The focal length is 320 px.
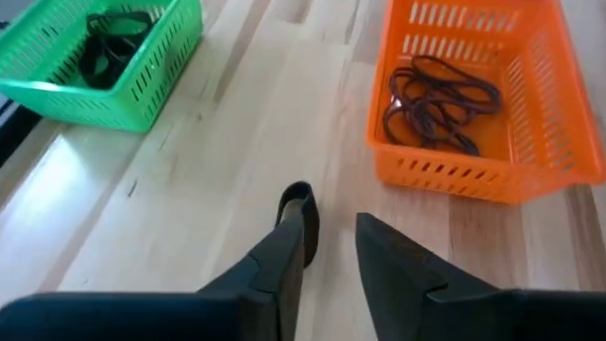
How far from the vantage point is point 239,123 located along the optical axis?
0.247 m

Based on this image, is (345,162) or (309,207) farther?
(345,162)

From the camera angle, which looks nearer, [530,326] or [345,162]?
[530,326]

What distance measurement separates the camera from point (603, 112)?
23.5cm

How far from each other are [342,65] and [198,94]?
0.123 meters

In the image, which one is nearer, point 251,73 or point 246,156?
point 246,156

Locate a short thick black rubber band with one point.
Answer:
[301,202]

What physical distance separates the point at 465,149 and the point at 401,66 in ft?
0.276

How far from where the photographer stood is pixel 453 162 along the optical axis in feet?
0.524

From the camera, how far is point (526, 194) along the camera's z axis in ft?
0.589

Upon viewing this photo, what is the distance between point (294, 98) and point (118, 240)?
0.525 ft

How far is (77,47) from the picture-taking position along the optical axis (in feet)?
0.901

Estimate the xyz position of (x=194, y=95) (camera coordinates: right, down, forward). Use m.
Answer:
(-0.089, -0.062, 0.264)

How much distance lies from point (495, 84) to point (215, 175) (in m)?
0.224

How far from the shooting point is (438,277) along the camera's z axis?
0.207ft

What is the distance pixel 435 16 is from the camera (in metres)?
0.242

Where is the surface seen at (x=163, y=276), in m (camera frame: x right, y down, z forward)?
(-0.083, 0.063, 0.189)

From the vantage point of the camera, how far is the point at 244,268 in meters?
0.066
